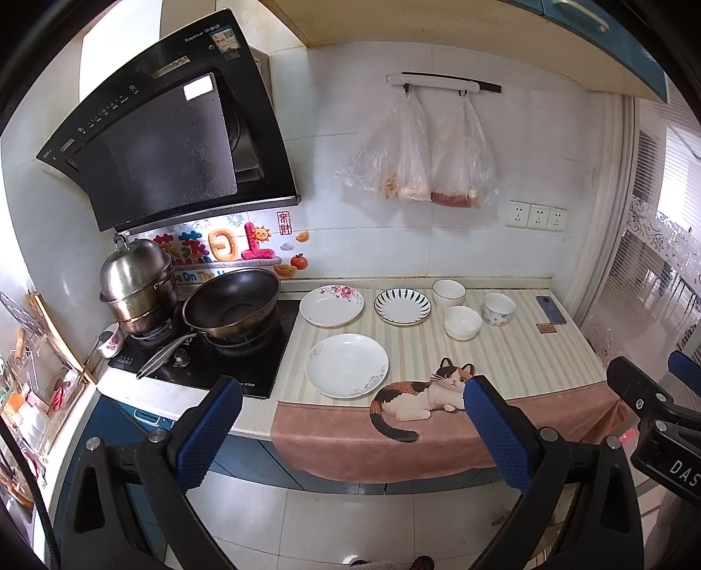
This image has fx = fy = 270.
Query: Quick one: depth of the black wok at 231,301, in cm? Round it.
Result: About 78 cm from the camera.
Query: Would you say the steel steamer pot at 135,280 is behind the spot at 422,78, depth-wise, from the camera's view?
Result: Yes
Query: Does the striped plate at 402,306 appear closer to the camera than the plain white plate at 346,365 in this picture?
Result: No
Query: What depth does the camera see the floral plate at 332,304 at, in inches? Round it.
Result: 34 in from the camera.
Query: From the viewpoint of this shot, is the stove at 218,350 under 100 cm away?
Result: Yes
